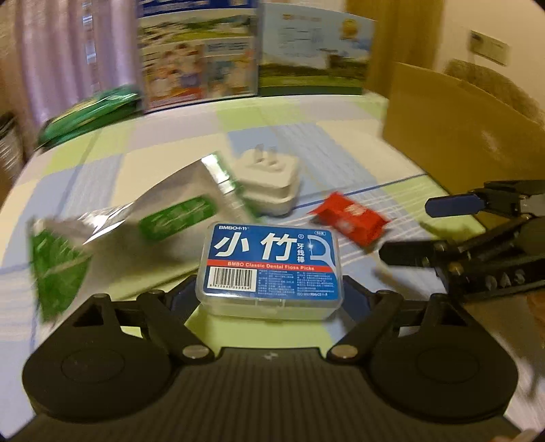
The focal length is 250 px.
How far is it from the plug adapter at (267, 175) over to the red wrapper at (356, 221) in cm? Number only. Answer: 8.6
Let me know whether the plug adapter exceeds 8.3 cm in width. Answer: no
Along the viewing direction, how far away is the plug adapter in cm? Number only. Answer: 22.0
